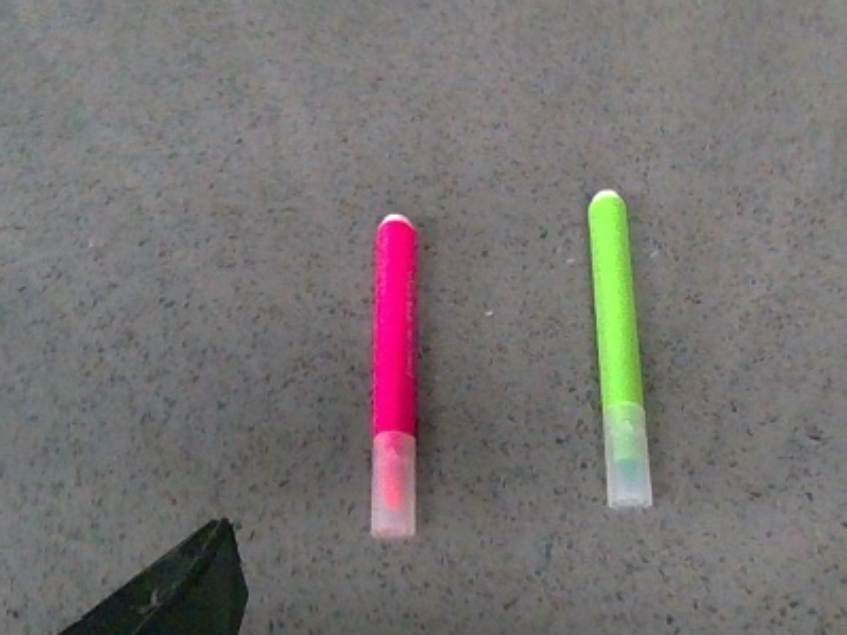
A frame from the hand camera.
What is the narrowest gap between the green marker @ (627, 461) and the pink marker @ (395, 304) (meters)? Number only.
0.065
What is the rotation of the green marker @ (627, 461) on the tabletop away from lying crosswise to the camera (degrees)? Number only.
87
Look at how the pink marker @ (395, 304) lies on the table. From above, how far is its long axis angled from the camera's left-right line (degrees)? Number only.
90
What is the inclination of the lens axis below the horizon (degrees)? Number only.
57
